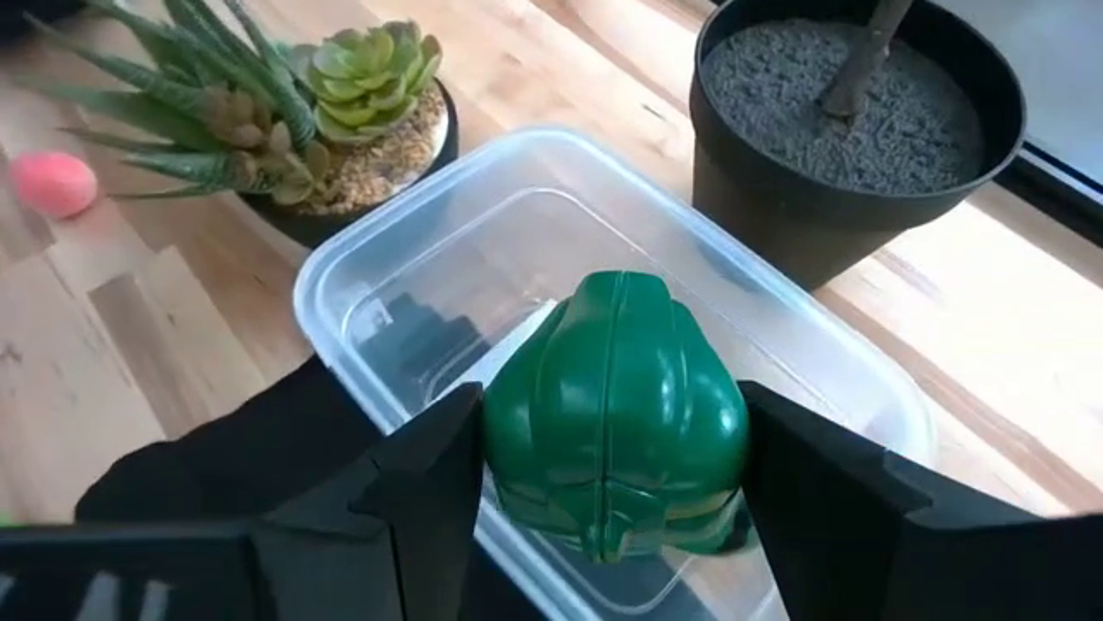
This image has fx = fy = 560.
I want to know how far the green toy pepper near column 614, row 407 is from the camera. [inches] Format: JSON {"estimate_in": 3.3}
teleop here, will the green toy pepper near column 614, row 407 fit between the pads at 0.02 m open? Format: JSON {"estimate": false}
